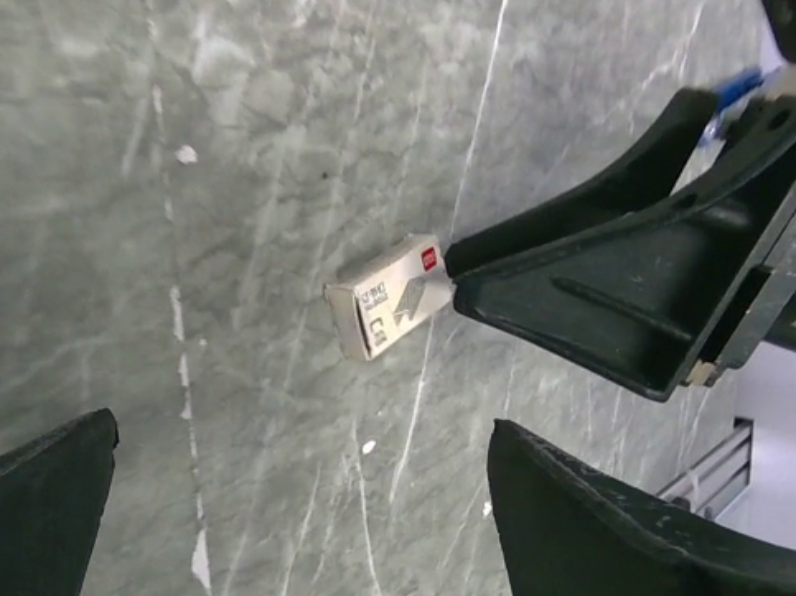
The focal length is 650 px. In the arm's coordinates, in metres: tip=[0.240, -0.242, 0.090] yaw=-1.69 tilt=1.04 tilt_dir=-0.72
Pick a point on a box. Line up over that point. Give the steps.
Box: pixel (379, 303)
Going straight down, the gripper lands at: (137, 391)
Offset right in the image ≈ 0.092 m
Offset up in the image ≈ 0.029 m
Image right, in the arm's axes = (cos(yaw), sin(yaw)) = (cos(-1.69), sin(-1.69)) = (-0.119, -0.993)
Image up, in the arm's axes = (-sin(yaw), cos(yaw)) = (0.993, -0.119)
Move = offset right × image right + offset up × image up = 0.092 × (-0.119, -0.993) + 0.029 × (0.993, -0.119) = (0.018, -0.095) m
New position = tip + move = (0.240, -0.242) + (0.018, -0.095) = (0.258, -0.337) m
Length of the move = √(0.018² + (-0.095)²) = 0.097 m
Lined up to begin with (within 0.02 m)? 0.097 ≥ 0.02, so no
